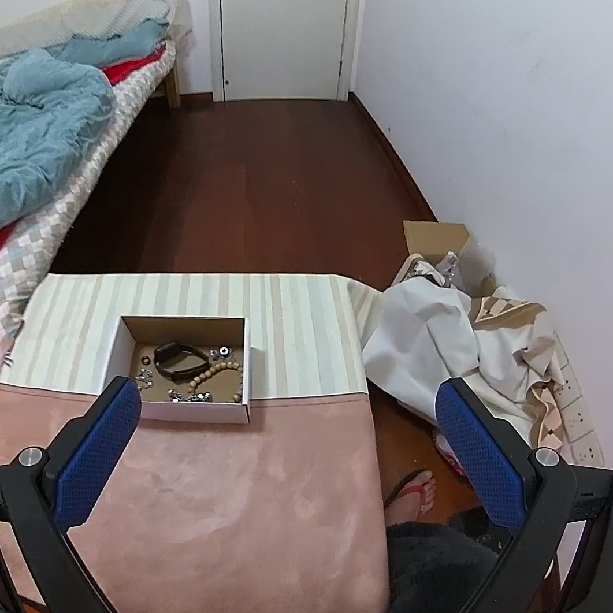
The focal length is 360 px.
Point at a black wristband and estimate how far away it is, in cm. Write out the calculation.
Location: (173, 350)
Edges: (175, 341), (187, 380)
Size in pixels = √((187 − 175)² + (380 − 341)²) = 41 px
Real size ≈ 5.5 cm
Distance = focal length × real size / size in pixels = 360 × 5.5 / 41 = 48.3 cm
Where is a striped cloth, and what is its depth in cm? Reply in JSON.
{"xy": [311, 324], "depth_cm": 53.5}
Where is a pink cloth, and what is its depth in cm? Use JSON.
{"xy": [237, 531], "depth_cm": 33.4}
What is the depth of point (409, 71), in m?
1.355
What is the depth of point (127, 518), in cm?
32.8
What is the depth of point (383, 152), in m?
1.807
